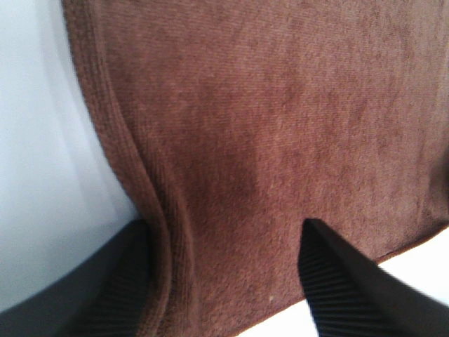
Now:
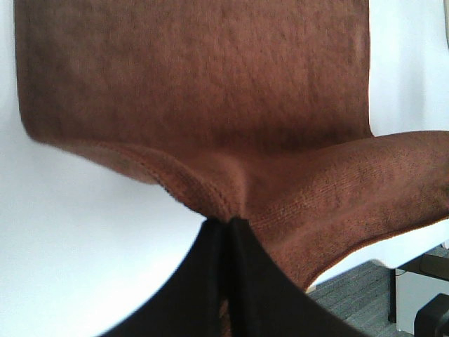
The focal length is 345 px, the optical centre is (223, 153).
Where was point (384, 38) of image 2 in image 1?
out of view
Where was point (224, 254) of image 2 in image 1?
on the gripper
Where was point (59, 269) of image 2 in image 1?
out of view
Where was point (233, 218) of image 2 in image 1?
on the gripper
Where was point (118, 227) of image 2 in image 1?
out of view
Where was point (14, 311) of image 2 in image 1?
out of view
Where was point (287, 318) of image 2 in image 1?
on the gripper
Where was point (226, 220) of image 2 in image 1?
on the gripper
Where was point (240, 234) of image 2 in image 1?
on the gripper
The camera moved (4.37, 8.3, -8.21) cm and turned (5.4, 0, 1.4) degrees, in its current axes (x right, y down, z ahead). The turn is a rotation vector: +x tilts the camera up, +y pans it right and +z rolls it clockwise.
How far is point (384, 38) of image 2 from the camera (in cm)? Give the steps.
In image 1: out of view, so can't triangulate
Estimated depth ≈ 39.4 cm
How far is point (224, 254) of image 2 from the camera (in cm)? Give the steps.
In image 1: it moves with the camera, so can't triangulate
Estimated depth ≈ 10.5 cm
